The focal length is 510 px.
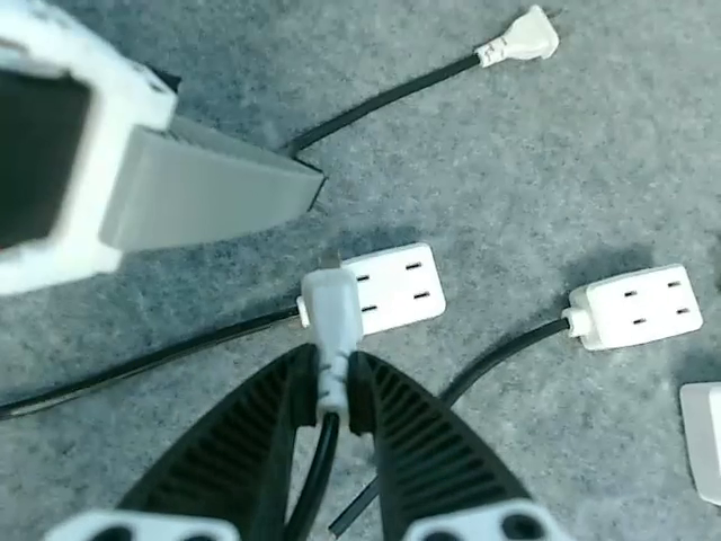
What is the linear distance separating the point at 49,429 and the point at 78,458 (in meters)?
0.015

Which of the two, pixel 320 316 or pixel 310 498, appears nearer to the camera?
pixel 310 498

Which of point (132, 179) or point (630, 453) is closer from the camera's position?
point (132, 179)

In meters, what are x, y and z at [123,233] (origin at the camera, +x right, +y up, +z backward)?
(-0.052, 0.008, -0.106)

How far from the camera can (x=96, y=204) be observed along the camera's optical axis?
0.103 m

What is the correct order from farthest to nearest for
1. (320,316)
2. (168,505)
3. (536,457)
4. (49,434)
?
(536,457) > (49,434) > (320,316) > (168,505)

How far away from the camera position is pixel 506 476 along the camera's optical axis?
0.282ft

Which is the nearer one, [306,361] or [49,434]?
[306,361]

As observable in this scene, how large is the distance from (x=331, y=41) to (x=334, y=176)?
0.066 meters

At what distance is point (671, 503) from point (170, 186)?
23.4 centimetres

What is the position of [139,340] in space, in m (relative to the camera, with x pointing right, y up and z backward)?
(-0.091, -0.027, -0.198)

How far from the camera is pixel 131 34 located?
0.225m

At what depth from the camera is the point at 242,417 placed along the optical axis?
0.327 ft

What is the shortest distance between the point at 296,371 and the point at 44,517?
0.445 ft

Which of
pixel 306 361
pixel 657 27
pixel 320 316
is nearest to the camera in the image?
pixel 306 361

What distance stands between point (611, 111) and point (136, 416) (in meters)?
0.253

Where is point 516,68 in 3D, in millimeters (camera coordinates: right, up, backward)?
(69, 98, -247)

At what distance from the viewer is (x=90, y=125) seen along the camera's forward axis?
9.7 centimetres

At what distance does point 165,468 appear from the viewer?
0.281 feet

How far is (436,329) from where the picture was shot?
21.5 cm

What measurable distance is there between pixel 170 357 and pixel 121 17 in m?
0.153

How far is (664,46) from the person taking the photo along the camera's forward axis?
263 millimetres

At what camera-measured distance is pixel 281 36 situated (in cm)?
23.3
